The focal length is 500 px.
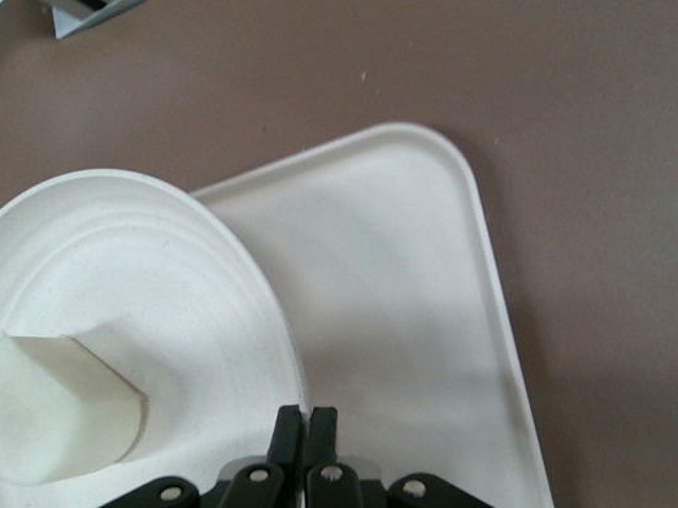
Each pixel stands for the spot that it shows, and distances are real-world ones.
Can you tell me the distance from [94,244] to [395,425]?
140mm

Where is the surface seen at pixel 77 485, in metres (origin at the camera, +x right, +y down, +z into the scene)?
(-0.110, 0.097, 0.210)

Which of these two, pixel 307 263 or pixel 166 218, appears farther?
pixel 307 263

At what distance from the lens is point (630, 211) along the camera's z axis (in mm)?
174

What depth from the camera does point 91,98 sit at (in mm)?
284

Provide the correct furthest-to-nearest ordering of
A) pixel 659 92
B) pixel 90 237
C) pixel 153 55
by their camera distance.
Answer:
pixel 153 55, pixel 90 237, pixel 659 92

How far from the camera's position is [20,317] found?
0.21 metres

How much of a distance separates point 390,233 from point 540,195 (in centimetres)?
5.9

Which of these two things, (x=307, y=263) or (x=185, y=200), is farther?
(x=307, y=263)

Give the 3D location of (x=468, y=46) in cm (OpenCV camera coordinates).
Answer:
(5.2, -8.4, 20.1)

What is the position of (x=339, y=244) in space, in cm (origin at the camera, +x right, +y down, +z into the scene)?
(0.0, -0.4, 21.2)

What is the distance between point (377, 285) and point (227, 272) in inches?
2.34

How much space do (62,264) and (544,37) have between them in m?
0.21

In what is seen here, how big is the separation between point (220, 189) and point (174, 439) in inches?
4.39

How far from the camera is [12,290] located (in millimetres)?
210

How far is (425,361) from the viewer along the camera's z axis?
194 mm

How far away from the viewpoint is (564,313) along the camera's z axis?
180mm

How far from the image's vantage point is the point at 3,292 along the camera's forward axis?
210 mm

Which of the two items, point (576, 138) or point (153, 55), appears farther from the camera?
point (153, 55)

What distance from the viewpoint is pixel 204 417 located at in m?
0.20

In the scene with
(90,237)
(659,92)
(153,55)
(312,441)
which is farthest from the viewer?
(153,55)

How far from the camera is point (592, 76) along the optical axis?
182mm

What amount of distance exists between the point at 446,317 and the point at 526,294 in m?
0.03
